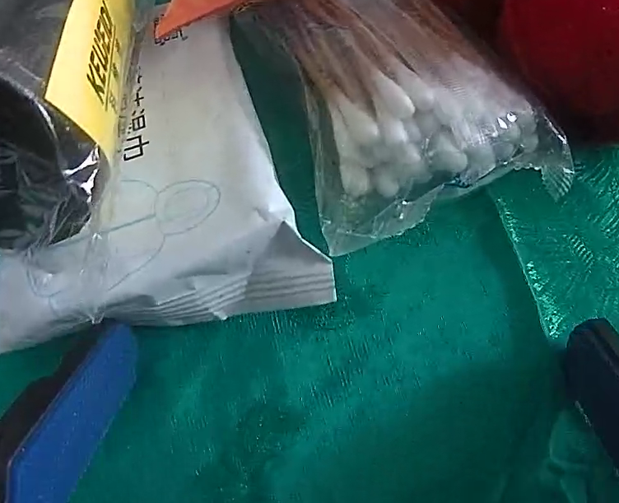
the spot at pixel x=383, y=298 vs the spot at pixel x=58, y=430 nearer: The spot at pixel x=58, y=430.
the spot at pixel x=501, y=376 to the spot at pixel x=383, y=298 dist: 3.3 centimetres.
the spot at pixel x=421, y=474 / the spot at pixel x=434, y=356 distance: 2.7 centimetres.
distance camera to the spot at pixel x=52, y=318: 10.5 centimetres.
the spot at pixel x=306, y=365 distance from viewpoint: 11.3 centimetres.
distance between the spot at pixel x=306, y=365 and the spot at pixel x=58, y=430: 5.6 centimetres.
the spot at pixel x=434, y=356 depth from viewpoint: 11.1 centimetres.
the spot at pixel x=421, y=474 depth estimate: 10.0 centimetres.
